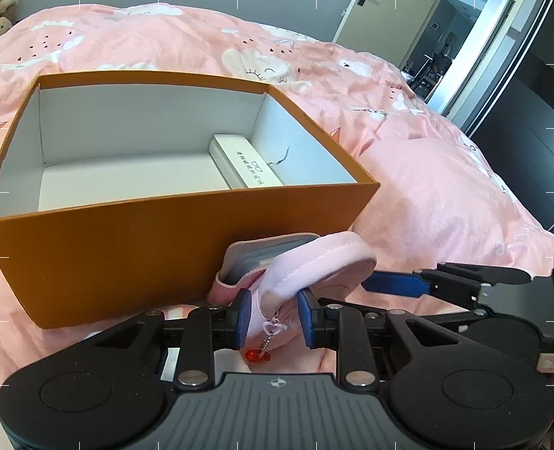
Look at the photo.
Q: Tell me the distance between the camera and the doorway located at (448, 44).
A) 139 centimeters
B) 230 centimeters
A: B) 230 centimeters
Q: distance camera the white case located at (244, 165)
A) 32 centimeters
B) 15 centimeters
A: A) 32 centimeters
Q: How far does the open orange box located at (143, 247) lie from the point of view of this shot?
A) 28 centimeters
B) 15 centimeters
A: B) 15 centimeters
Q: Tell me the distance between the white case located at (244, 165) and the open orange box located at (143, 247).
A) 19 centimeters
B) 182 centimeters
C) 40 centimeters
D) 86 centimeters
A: A) 19 centimeters
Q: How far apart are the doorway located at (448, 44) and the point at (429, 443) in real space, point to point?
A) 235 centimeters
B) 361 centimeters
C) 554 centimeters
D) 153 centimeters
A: B) 361 centimeters
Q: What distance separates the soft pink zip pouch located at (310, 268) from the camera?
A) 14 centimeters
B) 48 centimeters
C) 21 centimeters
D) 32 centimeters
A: A) 14 centimeters
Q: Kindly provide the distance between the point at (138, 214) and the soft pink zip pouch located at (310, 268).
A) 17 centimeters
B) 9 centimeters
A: B) 9 centimeters
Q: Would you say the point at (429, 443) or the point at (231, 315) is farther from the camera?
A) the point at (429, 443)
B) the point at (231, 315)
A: B) the point at (231, 315)
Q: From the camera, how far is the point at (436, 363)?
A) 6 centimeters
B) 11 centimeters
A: A) 6 centimeters
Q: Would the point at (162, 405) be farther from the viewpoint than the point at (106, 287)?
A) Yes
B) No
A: B) No
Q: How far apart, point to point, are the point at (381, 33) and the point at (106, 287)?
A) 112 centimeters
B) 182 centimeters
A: B) 182 centimeters
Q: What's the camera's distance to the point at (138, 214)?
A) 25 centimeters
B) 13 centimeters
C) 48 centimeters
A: B) 13 centimeters
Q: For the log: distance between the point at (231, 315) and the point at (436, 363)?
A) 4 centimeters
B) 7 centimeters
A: B) 7 centimeters
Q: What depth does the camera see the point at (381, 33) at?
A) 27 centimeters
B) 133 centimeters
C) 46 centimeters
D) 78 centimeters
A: B) 133 centimeters
